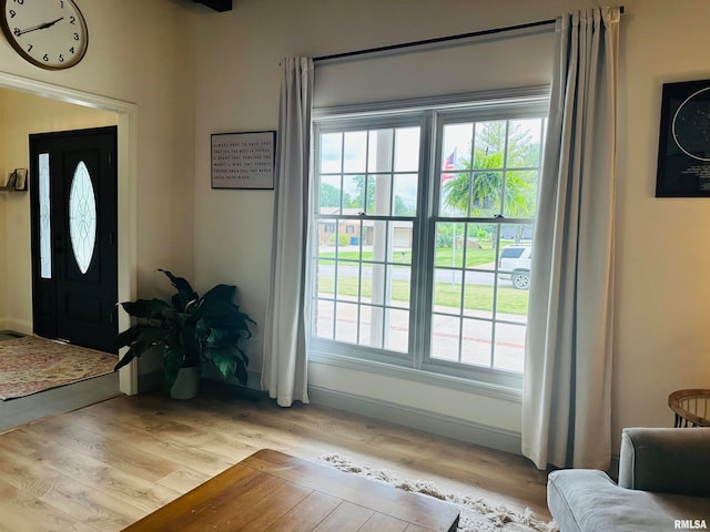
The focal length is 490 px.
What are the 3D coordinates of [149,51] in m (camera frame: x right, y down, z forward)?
(-1.52, -1.58, 3.59)

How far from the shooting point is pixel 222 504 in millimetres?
1575

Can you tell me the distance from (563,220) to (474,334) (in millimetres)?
893

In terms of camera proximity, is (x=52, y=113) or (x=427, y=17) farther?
(x=52, y=113)

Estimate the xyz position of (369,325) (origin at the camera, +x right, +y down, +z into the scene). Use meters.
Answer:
(0.10, 0.41, 3.37)

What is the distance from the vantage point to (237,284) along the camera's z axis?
12.5 ft

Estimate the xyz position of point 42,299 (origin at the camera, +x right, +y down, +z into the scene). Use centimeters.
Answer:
(-321, 35, 500)

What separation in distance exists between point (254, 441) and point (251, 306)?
113 cm

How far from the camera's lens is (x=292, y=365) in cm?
340

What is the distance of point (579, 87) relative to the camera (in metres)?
2.46

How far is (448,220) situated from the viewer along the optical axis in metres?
3.03

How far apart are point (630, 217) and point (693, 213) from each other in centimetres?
27

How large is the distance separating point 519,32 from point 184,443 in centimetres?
302

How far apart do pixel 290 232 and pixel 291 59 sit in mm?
1174

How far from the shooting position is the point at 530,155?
2789 mm

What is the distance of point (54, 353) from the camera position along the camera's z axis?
451 centimetres

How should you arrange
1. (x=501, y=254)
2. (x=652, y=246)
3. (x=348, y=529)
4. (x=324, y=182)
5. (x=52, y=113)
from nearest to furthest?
(x=348, y=529) < (x=652, y=246) < (x=501, y=254) < (x=324, y=182) < (x=52, y=113)

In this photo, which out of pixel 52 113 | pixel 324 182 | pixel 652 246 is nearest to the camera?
pixel 652 246

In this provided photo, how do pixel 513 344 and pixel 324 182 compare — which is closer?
pixel 513 344

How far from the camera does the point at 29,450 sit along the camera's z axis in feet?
8.91

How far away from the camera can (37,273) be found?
16.4 ft

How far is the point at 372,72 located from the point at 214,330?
2.06 m

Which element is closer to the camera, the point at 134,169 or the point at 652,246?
the point at 652,246
